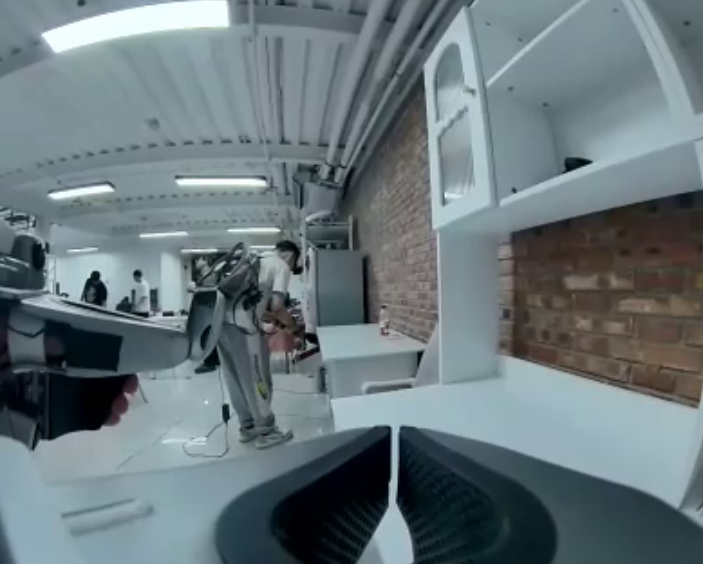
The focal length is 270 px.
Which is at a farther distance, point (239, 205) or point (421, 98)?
point (239, 205)

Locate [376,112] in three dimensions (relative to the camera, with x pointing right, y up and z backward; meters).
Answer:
(0.169, 1.373, -2.040)

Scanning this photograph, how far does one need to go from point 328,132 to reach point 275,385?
3.034 m

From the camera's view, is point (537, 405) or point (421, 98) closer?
point (537, 405)

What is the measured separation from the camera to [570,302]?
2.093 ft

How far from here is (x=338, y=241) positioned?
361.4 centimetres

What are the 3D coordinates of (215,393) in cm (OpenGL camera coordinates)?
(-157.5, -123.5, -290.0)

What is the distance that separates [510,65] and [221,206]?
4.697m

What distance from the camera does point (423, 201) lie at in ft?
5.265

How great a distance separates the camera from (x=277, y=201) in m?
4.446

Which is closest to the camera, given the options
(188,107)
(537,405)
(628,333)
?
(628,333)

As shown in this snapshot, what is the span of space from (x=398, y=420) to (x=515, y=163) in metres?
0.696

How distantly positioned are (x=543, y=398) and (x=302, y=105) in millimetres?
3041

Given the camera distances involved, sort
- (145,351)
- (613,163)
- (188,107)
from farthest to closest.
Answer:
(188,107) > (613,163) > (145,351)

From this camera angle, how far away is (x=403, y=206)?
1928 mm

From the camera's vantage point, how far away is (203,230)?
4431 millimetres

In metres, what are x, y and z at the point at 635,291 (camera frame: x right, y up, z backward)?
(0.665, -0.014, -0.442)

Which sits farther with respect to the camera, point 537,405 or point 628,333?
point 537,405

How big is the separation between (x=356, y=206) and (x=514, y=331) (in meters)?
2.862

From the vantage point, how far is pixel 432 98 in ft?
2.657

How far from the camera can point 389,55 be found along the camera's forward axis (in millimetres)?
1432

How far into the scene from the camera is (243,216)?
4468mm

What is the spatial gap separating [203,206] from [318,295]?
297.0 cm
